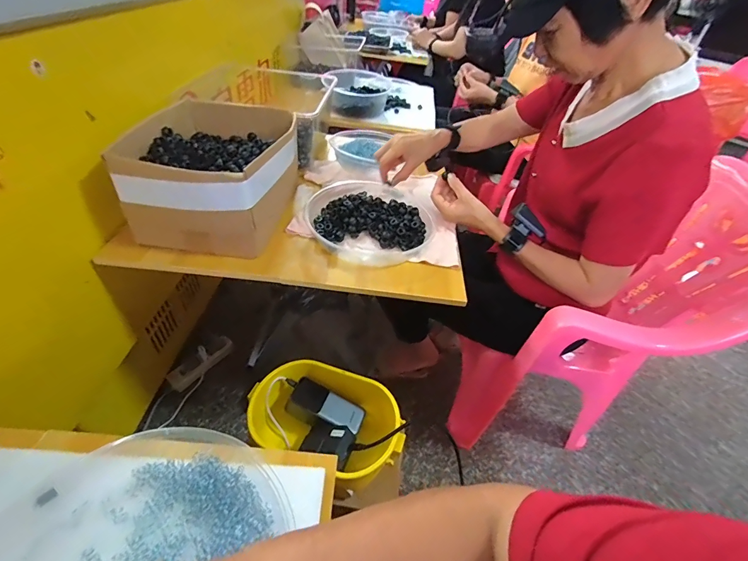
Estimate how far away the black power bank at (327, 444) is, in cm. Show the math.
Opposite edges: (308, 431), (351, 453)
Actual size ≈ 7.3 cm
Apparent size = √((351 − 308)² + (453 − 431)²) = 48 px
Focal length ≈ 370 px
Distance = focal length × actual size / apparent size = 370 × 7.3 / 48 = 56.3 cm
